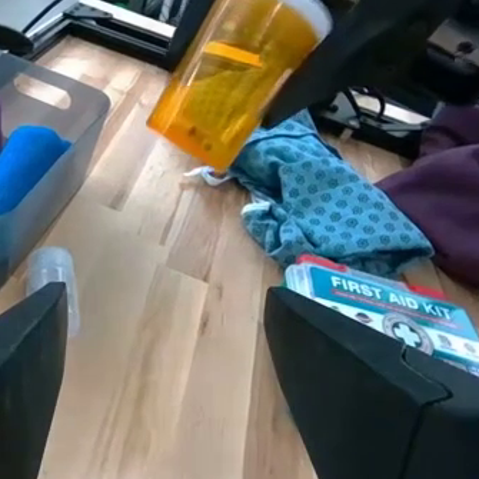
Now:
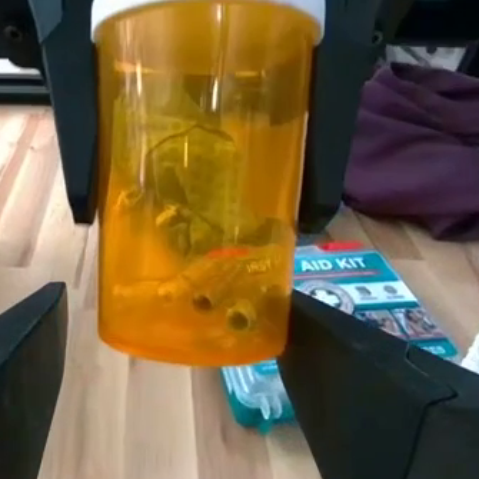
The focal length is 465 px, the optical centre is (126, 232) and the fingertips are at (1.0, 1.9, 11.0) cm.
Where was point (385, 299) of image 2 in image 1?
[464, 354]
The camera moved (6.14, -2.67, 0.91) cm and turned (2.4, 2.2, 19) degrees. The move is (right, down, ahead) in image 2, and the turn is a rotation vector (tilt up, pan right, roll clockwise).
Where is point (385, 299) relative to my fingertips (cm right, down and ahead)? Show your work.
Match in image 1: (464, 354)
Lens distortion: small
Corrected for the turn = (464, 354) rotated by (-2.4, -2.2, -19) degrees = (464, 259)
Parallax in x = 464 − 385 = 79 px
Pixels from centre = 464 − 126 = 338 px
Depth = (focal length × move right − pixels from centre × move ahead) ÷ parallax = (465 × 6.14 − 338 × 0.91) ÷ 79 = (2855.1 − 307.58) ÷ 79 = 2547.52 ÷ 79 = 32.2 cm
Right of the camera ≈ 18.1 cm
Down from the camera ≈ 4.7 cm
From the fingertips = (right, down, depth) − fingertips = (18.1, 4.7, 32.2) − (1.0, 1.9, 11.0) = (17.1, 2.8, 21.2) cm
Between the fingers? no
